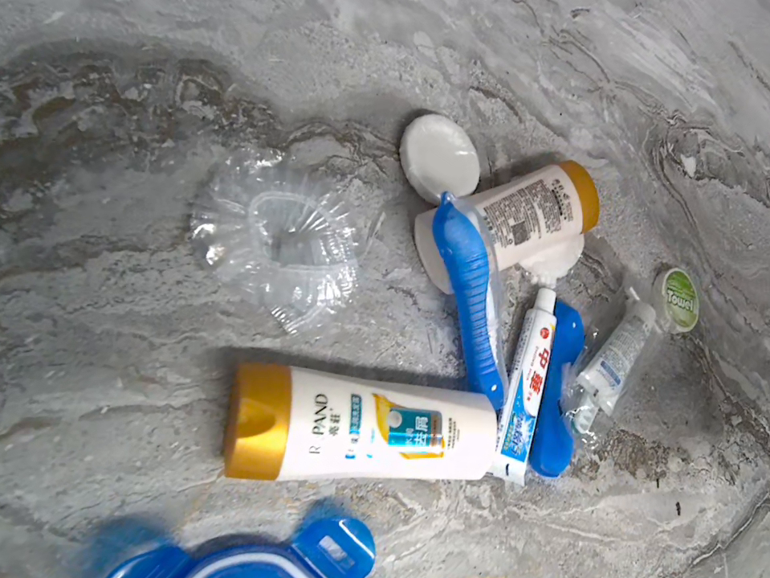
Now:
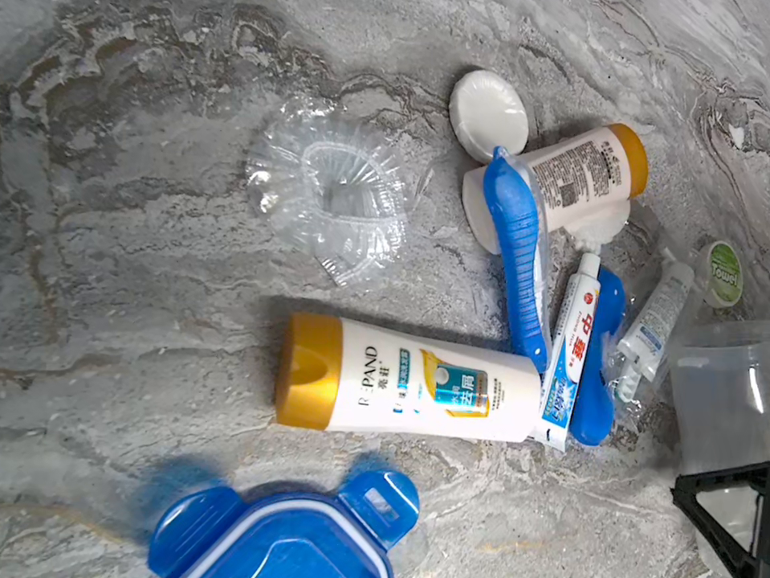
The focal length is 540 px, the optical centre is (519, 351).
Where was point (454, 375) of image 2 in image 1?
[408, 417]
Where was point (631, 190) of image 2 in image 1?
[583, 224]
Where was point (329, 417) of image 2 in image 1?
[279, 467]
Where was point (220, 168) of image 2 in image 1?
[164, 222]
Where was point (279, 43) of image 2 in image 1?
[224, 95]
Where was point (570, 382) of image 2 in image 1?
[528, 416]
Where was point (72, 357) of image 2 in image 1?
[8, 422]
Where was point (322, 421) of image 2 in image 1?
[272, 472]
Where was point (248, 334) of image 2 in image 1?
[195, 388]
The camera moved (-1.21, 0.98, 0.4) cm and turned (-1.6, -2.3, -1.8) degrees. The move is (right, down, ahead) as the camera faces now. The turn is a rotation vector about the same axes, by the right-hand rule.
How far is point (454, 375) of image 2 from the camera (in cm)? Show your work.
Same point in image 1: (408, 417)
Lens distortion: small
Without the rotation = (408, 417) rotated by (1.6, 2.3, 1.8) degrees = (429, 398)
Disparity in x = 429 - 454 = -25 px
Pixels from centre = 429 - 519 = -90 px
Depth = (focal length * move right - pixels from centre * move ahead) / disparity = (540 * (-1.21) - (-90) * 0.4) / (-25) = (-653.4 - (-36)) / (-25) = -617.4 / (-25) = 24.7 cm
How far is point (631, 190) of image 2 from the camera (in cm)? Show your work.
Same point in image 1: (583, 224)
Lens distortion: small, but non-square pixels can throw off triangulation
Depth by eye ~ 32.0 cm
